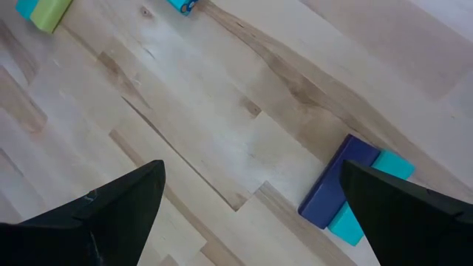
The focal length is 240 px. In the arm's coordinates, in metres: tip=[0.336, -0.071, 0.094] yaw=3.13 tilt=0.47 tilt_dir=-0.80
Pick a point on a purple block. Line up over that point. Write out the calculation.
Purple block: pixel (324, 200)
Where the gripper would land: (288, 149)
Error right in the image ≈ 0.029 m
Error up in the image ≈ -0.039 m
Image right, in the arm's axes = (cos(yaw), sin(yaw)) = (cos(3.13), sin(3.13)) = (-1.000, 0.012)
Image up, in the arm's axes = (-sin(yaw), cos(yaw)) = (-0.012, -1.000)
Move = error right · image right + error up · image up = 0.029 · (-1.000, 0.012) + (-0.039) · (-0.012, -1.000) = (-0.029, 0.039) m
Goal = tip + move = (0.336, -0.071) + (-0.029, 0.039) = (0.307, -0.032) m
Distance to move = √((-0.029)² + 0.039²) = 0.049 m
Lined up to begin with (within 0.02 m)? 0.049 ≥ 0.02, so no
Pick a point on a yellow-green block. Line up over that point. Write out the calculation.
Yellow-green block: pixel (45, 22)
Where the gripper would land: (288, 149)
Error right in the image ≈ -0.261 m
Error up in the image ≈ 0.134 m
Image right, in the arm's axes = (cos(yaw), sin(yaw)) = (cos(3.13), sin(3.13)) = (-1.000, 0.012)
Image up, in the arm's axes = (-sin(yaw), cos(yaw)) = (-0.012, -1.000)
Move = error right · image right + error up · image up = -0.261 · (-1.000, 0.012) + 0.134 · (-0.012, -1.000) = (0.259, -0.137) m
Goal = tip + move = (0.336, -0.071) + (0.259, -0.137) = (0.595, -0.208) m
Distance to move = √(0.259² + (-0.137)²) = 0.293 m
Lined up to begin with (within 0.02 m)? 0.293 ≥ 0.02, so no
